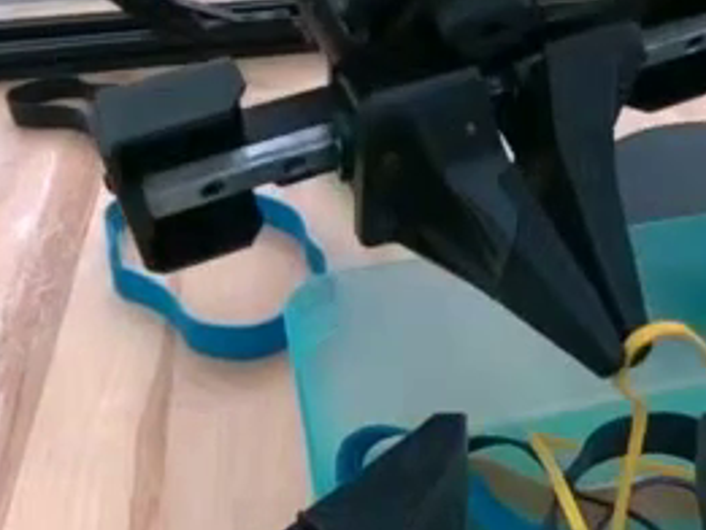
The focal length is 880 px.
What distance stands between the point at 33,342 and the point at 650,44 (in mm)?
265

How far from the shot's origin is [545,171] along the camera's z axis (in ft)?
0.69

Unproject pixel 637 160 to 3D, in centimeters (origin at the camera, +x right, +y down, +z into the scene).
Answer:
(13.3, -4.9, 39.7)

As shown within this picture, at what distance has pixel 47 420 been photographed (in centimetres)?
33.2

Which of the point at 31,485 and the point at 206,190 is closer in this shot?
the point at 206,190

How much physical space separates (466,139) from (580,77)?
35 mm

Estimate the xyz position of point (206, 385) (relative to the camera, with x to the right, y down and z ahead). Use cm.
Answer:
(-5.3, 4.5, 34.0)

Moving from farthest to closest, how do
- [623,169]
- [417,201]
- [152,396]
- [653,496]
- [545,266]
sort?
[623,169] > [152,396] > [653,496] > [417,201] > [545,266]

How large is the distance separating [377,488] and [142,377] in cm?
27.8

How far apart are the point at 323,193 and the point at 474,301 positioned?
17.8 cm

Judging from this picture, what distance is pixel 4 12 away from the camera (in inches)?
29.18

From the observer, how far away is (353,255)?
408mm

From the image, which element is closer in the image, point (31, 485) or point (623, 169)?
point (31, 485)

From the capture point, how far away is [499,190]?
20.1cm

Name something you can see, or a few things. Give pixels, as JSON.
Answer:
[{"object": "yellow rubber band", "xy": [634, 447]}]

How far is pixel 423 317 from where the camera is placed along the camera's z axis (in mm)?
297

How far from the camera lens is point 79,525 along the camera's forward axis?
0.942 ft

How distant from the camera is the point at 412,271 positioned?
11.10 inches
